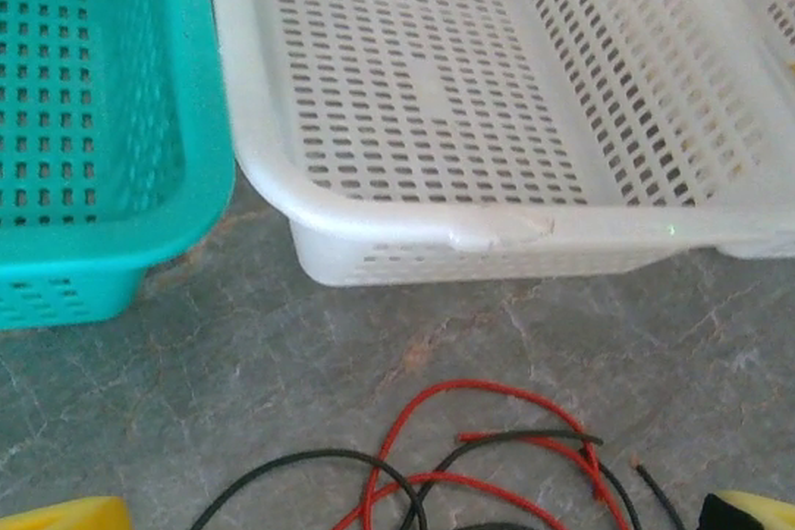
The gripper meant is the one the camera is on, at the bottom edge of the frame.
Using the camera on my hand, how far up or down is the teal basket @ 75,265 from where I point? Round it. Offset is 2 cm up.
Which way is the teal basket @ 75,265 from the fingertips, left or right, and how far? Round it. From here, 8 cm left.
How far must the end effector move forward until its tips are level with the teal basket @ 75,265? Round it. It's 6 cm.
